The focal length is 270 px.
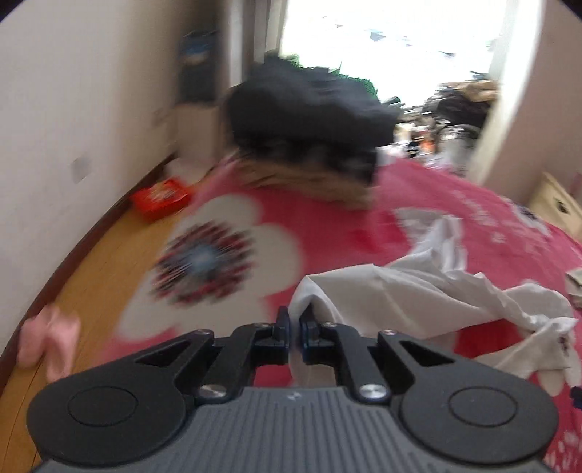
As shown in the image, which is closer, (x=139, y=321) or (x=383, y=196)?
(x=139, y=321)

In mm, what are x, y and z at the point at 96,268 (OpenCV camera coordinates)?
(-749, 71, 829)

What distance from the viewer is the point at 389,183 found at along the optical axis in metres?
0.521

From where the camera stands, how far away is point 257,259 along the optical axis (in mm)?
324

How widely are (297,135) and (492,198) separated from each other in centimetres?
59.1

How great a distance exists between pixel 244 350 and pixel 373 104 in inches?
16.38

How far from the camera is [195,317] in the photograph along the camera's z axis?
257 millimetres

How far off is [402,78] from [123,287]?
2.882 meters

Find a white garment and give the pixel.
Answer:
(418,294)

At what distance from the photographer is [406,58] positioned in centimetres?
205.6

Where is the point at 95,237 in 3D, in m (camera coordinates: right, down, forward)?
(-0.845, -0.051, 0.927)

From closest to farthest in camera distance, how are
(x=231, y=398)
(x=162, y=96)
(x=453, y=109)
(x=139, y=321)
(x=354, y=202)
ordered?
(x=231, y=398)
(x=139, y=321)
(x=354, y=202)
(x=162, y=96)
(x=453, y=109)

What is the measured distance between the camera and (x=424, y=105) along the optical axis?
1.738 metres

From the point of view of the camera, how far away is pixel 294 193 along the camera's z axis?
0.434 metres

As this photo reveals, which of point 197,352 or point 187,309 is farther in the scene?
point 187,309

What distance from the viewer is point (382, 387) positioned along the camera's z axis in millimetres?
61

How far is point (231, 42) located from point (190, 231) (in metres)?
1.275

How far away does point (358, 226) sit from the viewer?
40.4cm
